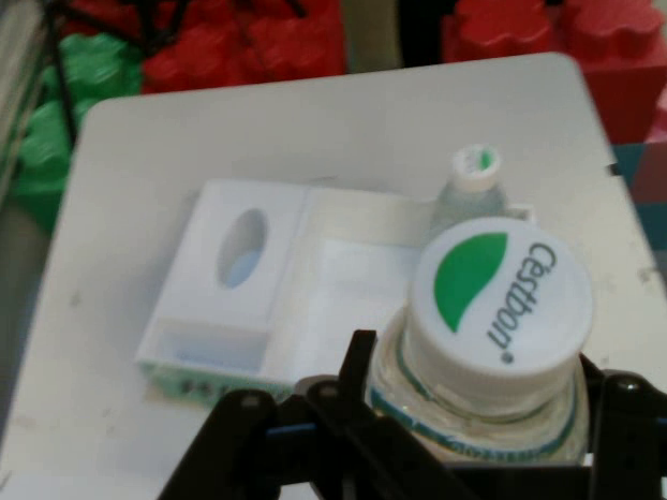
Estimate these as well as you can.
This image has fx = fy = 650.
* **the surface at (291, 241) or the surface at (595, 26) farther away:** surface at (595, 26)
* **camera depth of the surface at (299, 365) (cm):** 58.4
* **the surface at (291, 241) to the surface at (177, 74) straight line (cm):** 49.2
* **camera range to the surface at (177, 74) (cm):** 95.0
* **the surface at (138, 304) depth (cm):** 64.7
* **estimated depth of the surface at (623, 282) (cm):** 59.4
